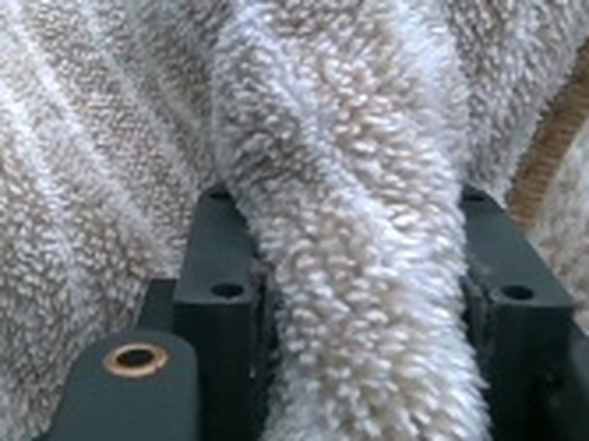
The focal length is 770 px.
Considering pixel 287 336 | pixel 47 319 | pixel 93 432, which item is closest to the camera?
pixel 93 432

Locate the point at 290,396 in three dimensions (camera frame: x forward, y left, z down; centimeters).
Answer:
(8.2, 0.0, 1.9)

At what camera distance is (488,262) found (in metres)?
0.09

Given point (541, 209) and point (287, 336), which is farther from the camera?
point (541, 209)

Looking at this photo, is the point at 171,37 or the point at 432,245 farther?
the point at 171,37

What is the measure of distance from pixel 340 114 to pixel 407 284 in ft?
0.07

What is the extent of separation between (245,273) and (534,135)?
0.06 m

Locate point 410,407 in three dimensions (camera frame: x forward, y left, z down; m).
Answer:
(0.076, -0.011, 0.018)

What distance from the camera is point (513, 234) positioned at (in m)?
0.09

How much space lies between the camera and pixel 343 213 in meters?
0.09

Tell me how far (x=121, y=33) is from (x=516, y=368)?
85 millimetres

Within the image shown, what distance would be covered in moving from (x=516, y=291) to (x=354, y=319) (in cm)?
1.7

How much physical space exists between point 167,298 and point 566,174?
0.08 metres

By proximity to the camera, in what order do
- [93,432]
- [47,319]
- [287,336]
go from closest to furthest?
1. [93,432]
2. [287,336]
3. [47,319]

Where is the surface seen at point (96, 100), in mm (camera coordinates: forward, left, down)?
(126, 33, -20)

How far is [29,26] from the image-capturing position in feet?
0.45

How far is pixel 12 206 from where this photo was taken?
4.39 inches

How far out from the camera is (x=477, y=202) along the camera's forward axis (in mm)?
99

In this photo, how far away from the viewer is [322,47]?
0.306ft

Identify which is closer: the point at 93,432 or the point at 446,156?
the point at 93,432

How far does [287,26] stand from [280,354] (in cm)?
4.0

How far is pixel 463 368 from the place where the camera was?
0.259 feet

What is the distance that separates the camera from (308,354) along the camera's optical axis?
3.22 inches
